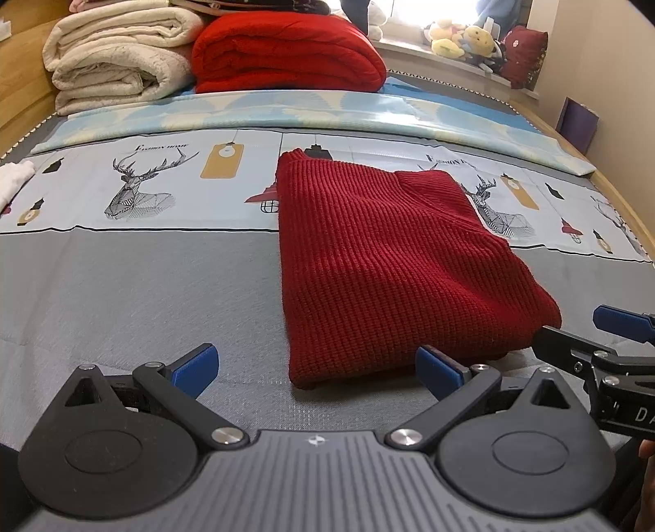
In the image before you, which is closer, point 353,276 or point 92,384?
point 92,384

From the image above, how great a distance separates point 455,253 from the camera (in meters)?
0.266

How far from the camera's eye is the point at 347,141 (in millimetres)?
592

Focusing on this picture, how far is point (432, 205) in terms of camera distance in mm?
336

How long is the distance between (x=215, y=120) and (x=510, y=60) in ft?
4.893

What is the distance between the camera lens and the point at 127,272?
1.051ft

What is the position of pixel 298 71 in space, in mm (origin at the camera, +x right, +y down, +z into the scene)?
(-65, -579, 728)

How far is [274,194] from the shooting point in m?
0.443

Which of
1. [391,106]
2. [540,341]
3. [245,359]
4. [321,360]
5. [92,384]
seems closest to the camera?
[92,384]

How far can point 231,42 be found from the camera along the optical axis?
2.049ft

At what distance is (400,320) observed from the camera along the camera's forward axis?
0.749 ft

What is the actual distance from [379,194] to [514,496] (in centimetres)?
33.3

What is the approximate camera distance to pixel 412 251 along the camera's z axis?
0.269 meters

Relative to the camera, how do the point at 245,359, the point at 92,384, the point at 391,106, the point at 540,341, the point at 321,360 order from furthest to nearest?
the point at 391,106 > the point at 245,359 > the point at 321,360 > the point at 540,341 > the point at 92,384

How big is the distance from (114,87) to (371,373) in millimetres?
1022

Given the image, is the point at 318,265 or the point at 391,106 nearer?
the point at 318,265

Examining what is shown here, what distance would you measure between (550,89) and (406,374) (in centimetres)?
170.6

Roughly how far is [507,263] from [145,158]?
1.983 feet

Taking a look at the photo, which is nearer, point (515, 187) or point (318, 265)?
point (318, 265)

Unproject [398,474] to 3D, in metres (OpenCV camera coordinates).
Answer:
(0.015, 0.038, 0.050)

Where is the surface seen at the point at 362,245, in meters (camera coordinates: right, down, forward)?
(0.036, -0.027, 0.265)

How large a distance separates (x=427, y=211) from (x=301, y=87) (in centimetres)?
68.3

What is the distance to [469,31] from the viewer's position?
1.020 meters
